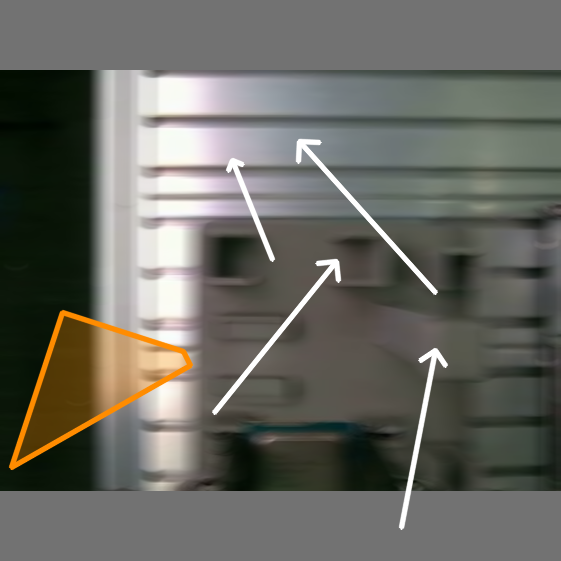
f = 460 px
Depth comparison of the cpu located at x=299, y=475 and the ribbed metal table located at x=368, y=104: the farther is the ribbed metal table.
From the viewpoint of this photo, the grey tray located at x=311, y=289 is 14 inches away.
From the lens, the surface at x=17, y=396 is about 47 inches away.
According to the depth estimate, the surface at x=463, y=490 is 13 inches from the camera.
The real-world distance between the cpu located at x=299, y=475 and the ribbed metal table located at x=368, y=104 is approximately 12 inches.
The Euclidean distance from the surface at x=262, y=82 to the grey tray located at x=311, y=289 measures 7 inches.
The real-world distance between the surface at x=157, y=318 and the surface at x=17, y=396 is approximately 42 inches.
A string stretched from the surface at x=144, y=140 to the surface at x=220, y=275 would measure 5 inches.
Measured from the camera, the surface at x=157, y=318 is 14 inches away.
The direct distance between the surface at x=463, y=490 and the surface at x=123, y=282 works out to 12 inches.
